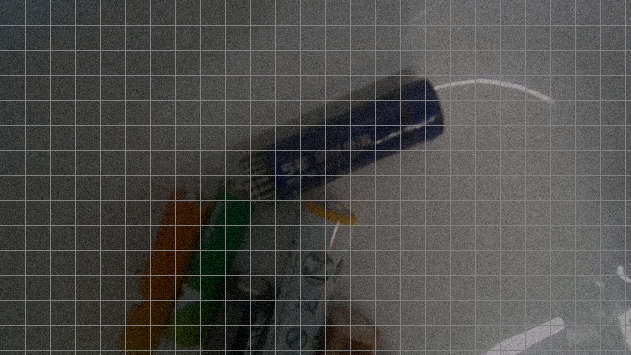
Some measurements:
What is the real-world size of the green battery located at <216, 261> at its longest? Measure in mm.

43 millimetres

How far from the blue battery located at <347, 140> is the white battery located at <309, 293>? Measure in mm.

36 millimetres

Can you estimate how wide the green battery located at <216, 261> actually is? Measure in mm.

10 millimetres

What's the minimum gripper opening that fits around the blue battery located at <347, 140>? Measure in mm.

13 millimetres

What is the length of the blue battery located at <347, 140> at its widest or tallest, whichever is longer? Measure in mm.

50 millimetres

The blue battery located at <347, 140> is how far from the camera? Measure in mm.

78 millimetres

